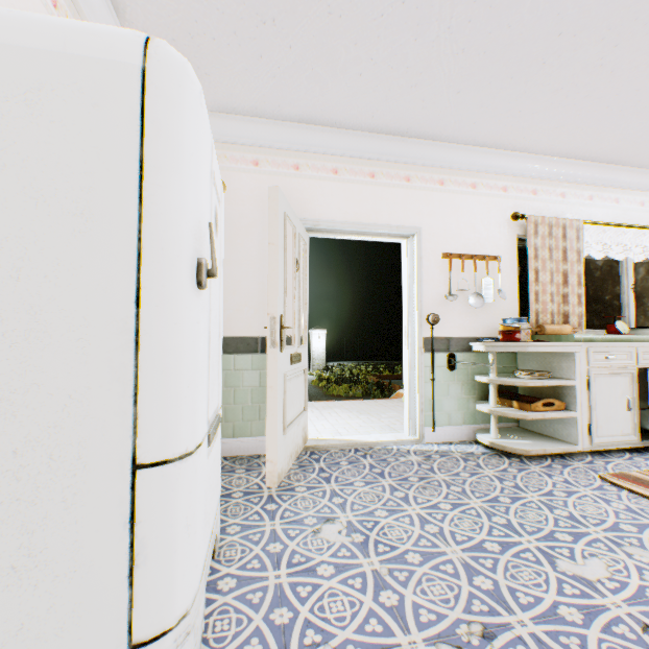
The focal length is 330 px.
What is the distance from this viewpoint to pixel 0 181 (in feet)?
2.91

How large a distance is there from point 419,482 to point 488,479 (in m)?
0.55

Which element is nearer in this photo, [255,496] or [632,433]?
[255,496]

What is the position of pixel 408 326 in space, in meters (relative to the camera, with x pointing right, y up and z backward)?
(0.91, -0.02, -3.60)

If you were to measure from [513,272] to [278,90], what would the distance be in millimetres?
3093

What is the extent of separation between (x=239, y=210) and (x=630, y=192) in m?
4.86

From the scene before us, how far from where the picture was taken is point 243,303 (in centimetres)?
322

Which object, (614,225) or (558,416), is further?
(614,225)

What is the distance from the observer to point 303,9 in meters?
2.17

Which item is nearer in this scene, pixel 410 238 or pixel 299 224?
pixel 299 224

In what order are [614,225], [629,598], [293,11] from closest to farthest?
1. [629,598]
2. [293,11]
3. [614,225]

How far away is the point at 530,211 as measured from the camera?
12.9 feet

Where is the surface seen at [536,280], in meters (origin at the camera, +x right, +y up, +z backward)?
(2.41, 0.50, -3.80)

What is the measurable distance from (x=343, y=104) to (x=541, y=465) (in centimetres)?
362

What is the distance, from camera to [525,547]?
1.72 m

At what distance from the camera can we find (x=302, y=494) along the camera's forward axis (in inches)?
91.5

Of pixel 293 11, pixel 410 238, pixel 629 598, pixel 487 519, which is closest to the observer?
pixel 629 598

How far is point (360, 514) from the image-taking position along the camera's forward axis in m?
2.04

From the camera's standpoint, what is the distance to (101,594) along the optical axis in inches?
34.7

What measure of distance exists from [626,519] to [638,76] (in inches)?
131

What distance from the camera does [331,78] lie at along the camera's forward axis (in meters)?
2.74

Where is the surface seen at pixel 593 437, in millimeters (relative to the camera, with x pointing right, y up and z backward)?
(2478, -1044, -3067)

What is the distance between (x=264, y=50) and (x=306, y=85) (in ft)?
1.44
